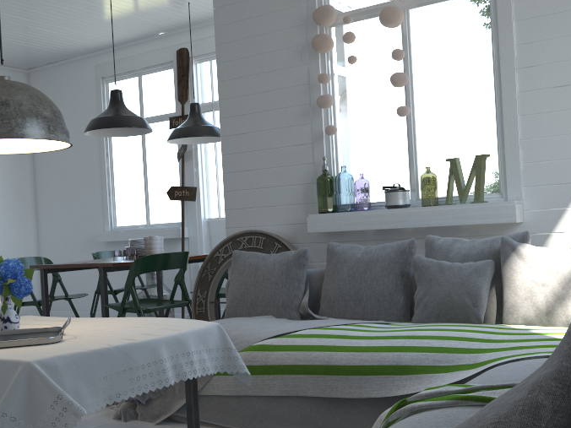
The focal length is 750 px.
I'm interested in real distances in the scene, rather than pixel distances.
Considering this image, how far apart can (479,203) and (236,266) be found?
5.58ft

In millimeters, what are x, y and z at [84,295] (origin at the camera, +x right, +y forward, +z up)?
(-1995, 7332, -806)

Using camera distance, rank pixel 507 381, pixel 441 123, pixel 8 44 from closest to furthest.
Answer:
pixel 507 381 → pixel 441 123 → pixel 8 44

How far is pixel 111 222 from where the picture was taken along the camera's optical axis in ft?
33.0

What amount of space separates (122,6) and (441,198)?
4.72 meters

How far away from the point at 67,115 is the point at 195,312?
5.45 metres

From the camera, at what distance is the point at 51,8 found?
808 centimetres

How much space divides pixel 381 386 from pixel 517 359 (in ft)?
2.24

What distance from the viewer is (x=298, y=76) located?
5664 millimetres

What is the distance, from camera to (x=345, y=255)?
4.93 metres

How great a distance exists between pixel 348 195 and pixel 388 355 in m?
7.77

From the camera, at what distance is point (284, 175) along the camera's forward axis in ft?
18.8

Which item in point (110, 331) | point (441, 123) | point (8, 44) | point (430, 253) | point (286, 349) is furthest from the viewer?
point (8, 44)

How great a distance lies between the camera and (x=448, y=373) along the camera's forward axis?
3541 millimetres

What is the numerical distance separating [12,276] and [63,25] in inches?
242

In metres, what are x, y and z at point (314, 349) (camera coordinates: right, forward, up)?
(0.16, 4.04, -0.73)

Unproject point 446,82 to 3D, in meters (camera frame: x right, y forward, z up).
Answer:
(1.08, 5.13, 0.88)

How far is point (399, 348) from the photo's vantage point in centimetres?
382

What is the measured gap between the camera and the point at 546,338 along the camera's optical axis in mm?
3607

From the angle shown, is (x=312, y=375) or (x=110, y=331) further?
(x=312, y=375)

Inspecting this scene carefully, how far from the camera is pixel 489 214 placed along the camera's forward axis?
15.6 feet

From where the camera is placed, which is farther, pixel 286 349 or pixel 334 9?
pixel 334 9

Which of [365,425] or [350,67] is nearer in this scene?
[365,425]
